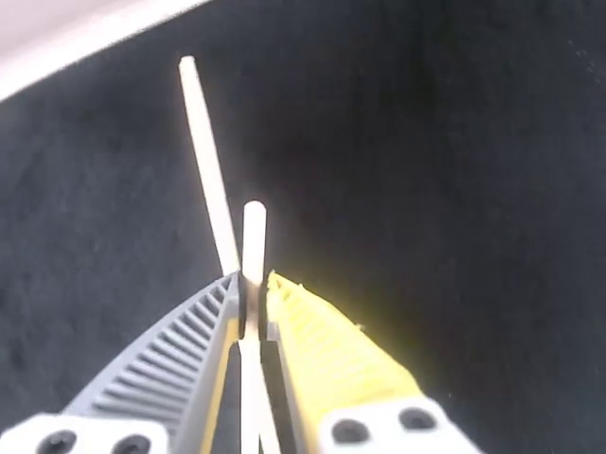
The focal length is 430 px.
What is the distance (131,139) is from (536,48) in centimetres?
14.8

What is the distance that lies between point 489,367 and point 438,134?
92mm

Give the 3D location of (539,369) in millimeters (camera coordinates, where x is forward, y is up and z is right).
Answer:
(171, -58, 97)

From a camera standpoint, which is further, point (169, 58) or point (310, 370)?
point (169, 58)

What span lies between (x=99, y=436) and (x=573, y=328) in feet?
0.575

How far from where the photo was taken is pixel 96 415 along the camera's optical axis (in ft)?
0.249

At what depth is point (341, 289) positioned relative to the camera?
0.521ft

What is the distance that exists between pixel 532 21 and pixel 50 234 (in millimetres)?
185

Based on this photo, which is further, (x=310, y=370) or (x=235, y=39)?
(x=235, y=39)

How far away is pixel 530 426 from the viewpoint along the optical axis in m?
0.173

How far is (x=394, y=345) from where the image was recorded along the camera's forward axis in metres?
0.163

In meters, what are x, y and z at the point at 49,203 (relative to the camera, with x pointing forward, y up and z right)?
(0.142, 0.006, -0.080)

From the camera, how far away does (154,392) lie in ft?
0.269

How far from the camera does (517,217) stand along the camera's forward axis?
0.164m

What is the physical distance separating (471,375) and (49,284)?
0.158 metres

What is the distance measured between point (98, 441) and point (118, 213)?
9.0 cm

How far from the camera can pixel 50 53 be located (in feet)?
0.454

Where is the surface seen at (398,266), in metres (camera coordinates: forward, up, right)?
(0.161, -0.017, 0.039)

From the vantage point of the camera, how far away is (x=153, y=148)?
14.3 cm

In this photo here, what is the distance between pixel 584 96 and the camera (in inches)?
6.38

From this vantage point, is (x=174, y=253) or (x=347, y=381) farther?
(x=174, y=253)
